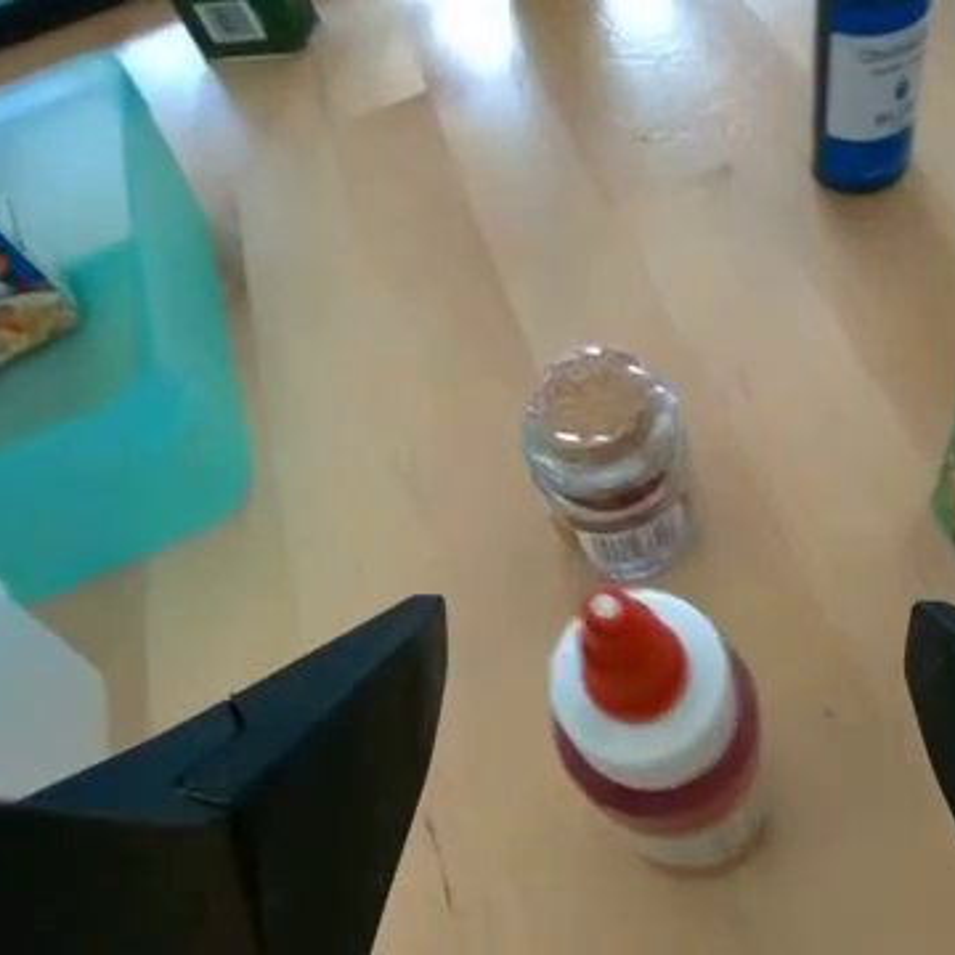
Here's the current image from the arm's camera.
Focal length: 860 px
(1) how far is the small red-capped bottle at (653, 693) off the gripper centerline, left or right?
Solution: 0.2 cm to the left
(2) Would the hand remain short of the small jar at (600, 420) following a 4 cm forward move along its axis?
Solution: yep
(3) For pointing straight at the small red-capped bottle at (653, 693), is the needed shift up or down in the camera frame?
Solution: down
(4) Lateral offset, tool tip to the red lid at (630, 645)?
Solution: 0.5 cm to the left
